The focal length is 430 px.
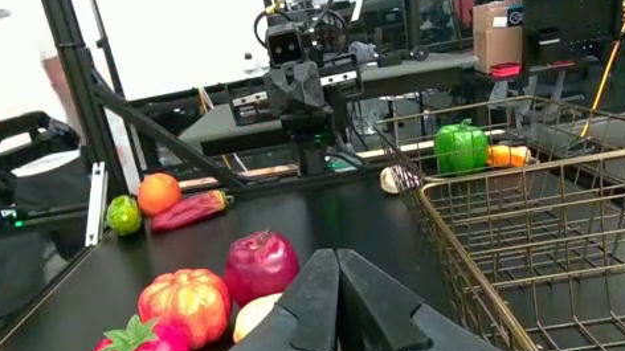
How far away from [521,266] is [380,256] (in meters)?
0.145

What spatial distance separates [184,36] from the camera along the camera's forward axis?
3222mm

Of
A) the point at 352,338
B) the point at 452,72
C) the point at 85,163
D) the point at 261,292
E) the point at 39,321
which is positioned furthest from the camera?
the point at 452,72

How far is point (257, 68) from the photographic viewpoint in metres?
3.319

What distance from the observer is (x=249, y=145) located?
112.3cm

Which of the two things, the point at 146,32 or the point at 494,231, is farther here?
the point at 146,32

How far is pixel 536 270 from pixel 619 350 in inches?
4.51

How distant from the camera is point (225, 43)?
325.9cm

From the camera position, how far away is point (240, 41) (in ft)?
10.704

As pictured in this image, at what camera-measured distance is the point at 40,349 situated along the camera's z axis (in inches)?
16.28

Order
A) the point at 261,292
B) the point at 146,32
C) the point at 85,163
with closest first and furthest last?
1. the point at 261,292
2. the point at 85,163
3. the point at 146,32

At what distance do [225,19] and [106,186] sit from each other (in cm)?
275.0

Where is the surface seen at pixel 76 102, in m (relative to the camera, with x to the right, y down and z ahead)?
(-0.390, -0.120, 0.701)

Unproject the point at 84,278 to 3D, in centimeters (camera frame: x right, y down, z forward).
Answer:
(-30.4, 13.7, 55.5)

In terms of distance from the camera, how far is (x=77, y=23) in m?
0.675

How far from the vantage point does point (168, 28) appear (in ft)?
10.496

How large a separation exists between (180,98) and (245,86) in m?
0.520

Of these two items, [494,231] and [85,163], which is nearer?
[494,231]

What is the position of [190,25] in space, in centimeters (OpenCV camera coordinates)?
(-90.9, -110.6, 320.2)

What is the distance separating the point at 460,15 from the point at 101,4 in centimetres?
291.3

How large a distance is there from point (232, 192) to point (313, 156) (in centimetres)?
15.9

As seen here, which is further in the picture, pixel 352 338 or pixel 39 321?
pixel 39 321

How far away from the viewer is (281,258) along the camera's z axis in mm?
381
